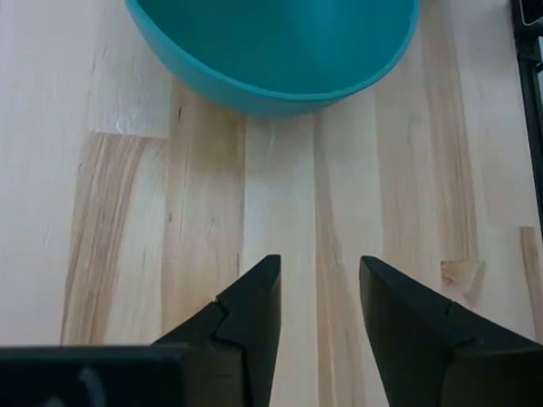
Q1. Q: distance between point [472, 113] and the dark teal bowl at [275, 51]?
A1. 16 centimetres

Q2. What depth does the camera see the dark teal bowl at [275, 51] at?
A2. 23 centimetres

Q3. Which lies at a shorter distance from the camera: point [6, 159] or point [285, 29]?
A3. point [6, 159]

Q4. Can you tell how far point [462, 302] is from the camera?
A4. 24 centimetres

Q5. How much greater is the camera distance to point [472, 113] than to point [40, 276]?
A5. 9 centimetres

Q6. Which is the more faraway one, point [428, 241] or point [132, 91]?
A6. point [428, 241]

Q7. What's the length of the vector from point [462, 302] to point [132, 91]?
A7. 24 centimetres

